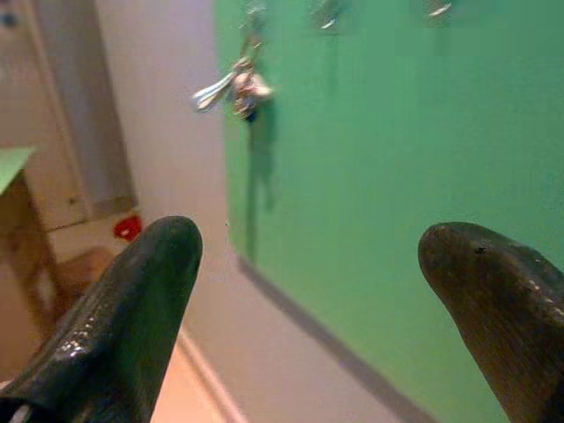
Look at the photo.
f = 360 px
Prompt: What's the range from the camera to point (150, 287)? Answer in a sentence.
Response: The camera is separated from point (150, 287) by 6.9 centimeters.

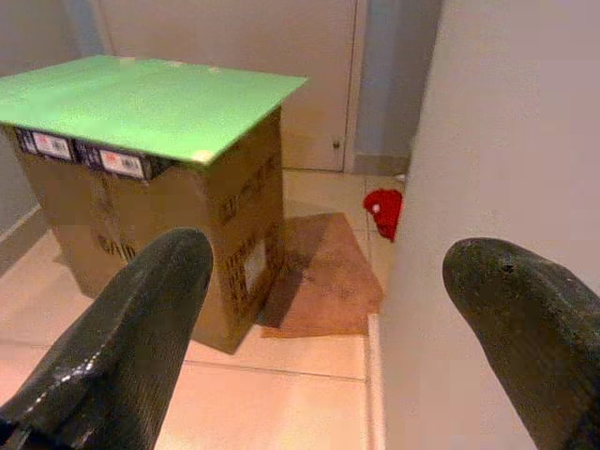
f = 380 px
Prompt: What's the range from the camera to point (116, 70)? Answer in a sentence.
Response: The camera is separated from point (116, 70) by 87.8 centimeters.

